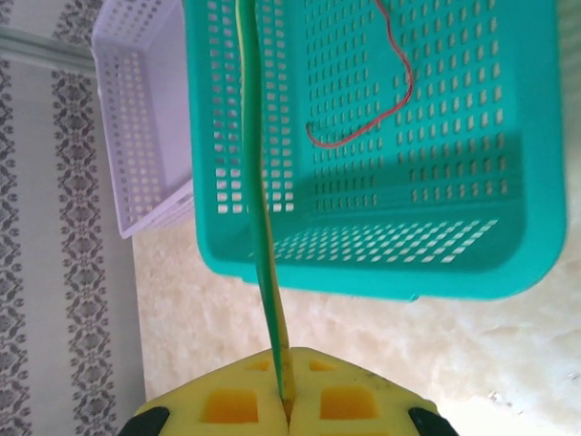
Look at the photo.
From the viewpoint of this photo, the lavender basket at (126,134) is fifty-nine centimetres away.
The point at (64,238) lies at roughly sixty-eight centimetres from the camera.
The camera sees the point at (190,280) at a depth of fifty-five centimetres.
